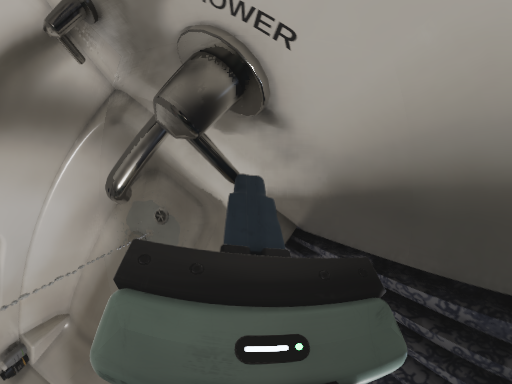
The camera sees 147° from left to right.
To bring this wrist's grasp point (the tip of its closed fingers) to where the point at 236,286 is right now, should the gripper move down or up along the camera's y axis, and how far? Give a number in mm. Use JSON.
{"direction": "down", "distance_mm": 29}

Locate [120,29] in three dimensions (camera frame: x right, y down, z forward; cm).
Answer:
(-12.3, -14.8, 10.8)

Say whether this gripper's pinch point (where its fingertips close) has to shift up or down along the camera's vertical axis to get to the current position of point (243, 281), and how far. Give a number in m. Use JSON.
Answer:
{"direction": "down", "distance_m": 0.028}

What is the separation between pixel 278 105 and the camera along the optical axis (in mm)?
103

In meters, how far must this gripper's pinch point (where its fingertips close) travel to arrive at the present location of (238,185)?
0.025

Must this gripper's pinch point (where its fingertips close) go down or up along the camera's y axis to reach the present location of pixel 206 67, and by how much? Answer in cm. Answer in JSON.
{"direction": "up", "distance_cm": 5.9}

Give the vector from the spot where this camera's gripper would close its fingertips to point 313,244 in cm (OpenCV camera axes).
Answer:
(13.1, 11.5, 25.8)

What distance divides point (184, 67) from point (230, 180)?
0.085m

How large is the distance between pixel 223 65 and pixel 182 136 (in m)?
0.042

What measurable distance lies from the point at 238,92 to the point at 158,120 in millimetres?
44

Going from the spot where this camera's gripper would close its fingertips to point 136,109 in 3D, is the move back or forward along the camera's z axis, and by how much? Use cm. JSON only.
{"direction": "forward", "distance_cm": 24.6}

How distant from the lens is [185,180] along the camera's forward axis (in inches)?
27.57

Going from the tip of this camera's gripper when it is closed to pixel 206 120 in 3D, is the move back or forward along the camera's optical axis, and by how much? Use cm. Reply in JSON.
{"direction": "back", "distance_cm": 6.0}

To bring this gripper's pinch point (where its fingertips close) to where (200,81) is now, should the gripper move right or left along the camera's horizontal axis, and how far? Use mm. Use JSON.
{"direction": "left", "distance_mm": 19}

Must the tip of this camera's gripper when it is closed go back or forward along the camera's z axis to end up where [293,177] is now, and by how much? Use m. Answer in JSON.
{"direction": "forward", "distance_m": 0.038}

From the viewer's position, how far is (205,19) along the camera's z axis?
0.067 metres

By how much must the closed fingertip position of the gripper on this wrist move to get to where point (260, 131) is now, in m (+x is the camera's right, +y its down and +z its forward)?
(0.010, -0.045, -0.005)

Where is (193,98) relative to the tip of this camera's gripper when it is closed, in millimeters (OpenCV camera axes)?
(-22, -42, -71)

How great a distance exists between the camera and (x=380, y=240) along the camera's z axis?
17.1cm

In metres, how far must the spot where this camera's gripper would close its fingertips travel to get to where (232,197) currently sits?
0.040
